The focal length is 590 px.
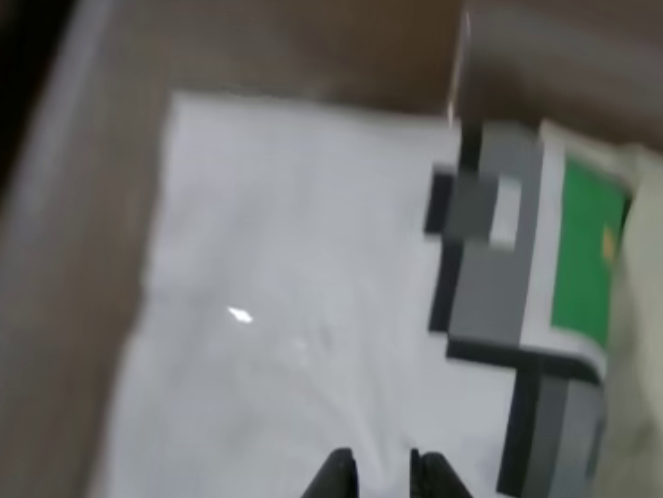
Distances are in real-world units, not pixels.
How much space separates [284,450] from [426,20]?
217mm

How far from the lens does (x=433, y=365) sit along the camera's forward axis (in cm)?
15.3

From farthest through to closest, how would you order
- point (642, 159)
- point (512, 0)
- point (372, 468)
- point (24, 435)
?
point (24, 435) > point (512, 0) > point (642, 159) > point (372, 468)

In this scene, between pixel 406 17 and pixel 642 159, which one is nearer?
pixel 642 159

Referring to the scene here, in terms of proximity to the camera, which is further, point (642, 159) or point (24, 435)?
point (24, 435)

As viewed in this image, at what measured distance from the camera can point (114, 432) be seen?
0.183 m

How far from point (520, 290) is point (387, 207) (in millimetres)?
43

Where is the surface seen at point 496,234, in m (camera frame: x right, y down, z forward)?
(0.045, -0.004, 0.154)

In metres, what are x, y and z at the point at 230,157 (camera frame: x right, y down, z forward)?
(-0.029, -0.027, 0.175)

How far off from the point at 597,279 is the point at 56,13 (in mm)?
313

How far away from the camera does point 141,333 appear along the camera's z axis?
181mm

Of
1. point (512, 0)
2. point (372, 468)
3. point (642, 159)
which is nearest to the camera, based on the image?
point (372, 468)

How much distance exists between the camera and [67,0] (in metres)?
0.332

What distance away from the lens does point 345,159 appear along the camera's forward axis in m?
0.169

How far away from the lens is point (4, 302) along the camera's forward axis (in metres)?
0.319

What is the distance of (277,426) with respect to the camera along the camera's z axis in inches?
6.39

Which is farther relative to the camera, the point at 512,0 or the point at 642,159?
the point at 512,0

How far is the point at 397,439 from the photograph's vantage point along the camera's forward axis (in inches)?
6.03

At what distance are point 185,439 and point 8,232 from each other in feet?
0.675

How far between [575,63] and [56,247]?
0.264 meters

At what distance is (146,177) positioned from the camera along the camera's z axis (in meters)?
0.310

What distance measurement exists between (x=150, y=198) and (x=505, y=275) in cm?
21.0

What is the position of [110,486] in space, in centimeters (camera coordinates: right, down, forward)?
(-6.7, 7.3, 18.5)
